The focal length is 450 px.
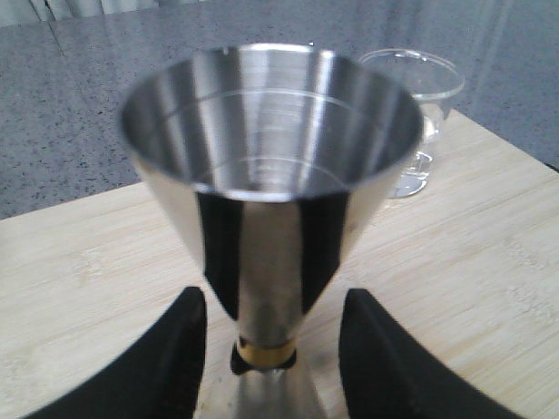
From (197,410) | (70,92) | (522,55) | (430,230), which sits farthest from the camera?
(522,55)

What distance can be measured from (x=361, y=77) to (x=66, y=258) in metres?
0.164

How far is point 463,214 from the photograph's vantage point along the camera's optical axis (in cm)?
22.3

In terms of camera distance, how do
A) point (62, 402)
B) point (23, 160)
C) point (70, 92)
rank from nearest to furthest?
point (62, 402) → point (23, 160) → point (70, 92)

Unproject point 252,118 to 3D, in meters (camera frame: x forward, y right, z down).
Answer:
(0.083, -0.005, -0.017)

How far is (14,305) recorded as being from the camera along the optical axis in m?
0.176

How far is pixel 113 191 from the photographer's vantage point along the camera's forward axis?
0.228 meters

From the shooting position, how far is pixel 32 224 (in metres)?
0.209

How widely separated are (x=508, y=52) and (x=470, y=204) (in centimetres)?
27.2

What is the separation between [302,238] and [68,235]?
175 mm

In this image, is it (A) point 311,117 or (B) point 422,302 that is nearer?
(A) point 311,117

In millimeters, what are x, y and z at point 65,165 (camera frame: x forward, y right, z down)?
(272, -130, -27)

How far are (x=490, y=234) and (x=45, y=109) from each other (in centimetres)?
30.1

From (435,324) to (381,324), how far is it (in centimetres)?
9.2

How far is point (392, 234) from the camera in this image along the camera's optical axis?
211 millimetres

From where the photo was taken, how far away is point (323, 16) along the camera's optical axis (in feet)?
1.601

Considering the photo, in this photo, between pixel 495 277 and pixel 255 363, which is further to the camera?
pixel 495 277

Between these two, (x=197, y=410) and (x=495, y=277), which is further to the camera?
(x=495, y=277)

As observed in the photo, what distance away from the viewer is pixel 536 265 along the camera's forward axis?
19.9 centimetres

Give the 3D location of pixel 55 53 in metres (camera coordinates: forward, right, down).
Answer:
(0.394, -0.198, -0.139)

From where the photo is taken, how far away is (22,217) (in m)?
0.212

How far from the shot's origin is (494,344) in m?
0.170

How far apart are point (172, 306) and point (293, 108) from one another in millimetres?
50
